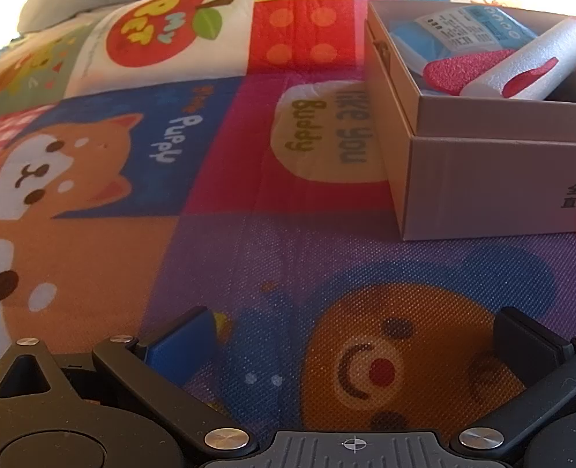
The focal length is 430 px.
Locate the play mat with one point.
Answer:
[178, 232]

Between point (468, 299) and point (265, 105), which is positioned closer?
point (468, 299)

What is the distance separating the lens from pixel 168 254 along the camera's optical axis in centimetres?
19.5

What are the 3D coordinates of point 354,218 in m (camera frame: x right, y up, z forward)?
(0.031, 0.007, 0.202)

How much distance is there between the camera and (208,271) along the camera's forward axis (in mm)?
185

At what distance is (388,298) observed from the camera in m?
0.16

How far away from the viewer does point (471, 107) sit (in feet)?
0.47

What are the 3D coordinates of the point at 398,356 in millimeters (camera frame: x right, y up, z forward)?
(38, -43, 143)

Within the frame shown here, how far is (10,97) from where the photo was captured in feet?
1.34

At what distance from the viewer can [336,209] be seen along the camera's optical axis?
0.21 meters

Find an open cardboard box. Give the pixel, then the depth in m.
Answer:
(553, 169), 0.153 m

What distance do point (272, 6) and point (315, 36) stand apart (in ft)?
0.20

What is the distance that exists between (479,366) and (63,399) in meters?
0.13

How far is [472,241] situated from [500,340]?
0.06 meters

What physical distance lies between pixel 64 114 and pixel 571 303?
1.294 feet

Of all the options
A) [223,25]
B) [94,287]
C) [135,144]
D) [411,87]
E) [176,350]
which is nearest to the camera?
[176,350]

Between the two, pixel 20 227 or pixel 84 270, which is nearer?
pixel 84 270

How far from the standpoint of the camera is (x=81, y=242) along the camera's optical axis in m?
0.21

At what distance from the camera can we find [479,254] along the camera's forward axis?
0.17m
